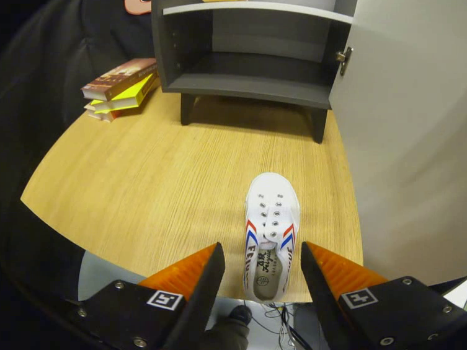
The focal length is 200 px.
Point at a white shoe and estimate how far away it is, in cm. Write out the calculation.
Pixel: (271, 225)
Edges: (245, 237), (296, 238)
Size in pixels = √((296 − 245)² + (238 − 237)²) = 51 px
Physical size ≈ 6.7 cm
Depth = focal length × physical size / size in pixels = 200 × 6.7 / 51 = 26.3 cm
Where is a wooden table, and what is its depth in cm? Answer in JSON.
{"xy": [141, 182], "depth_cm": 34.1}
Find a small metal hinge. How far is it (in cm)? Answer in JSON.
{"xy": [344, 58], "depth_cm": 26.6}
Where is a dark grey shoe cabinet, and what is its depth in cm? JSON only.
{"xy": [252, 27], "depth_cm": 47.2}
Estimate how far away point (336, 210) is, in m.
0.335
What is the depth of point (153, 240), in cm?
27.6
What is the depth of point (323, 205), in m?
0.340
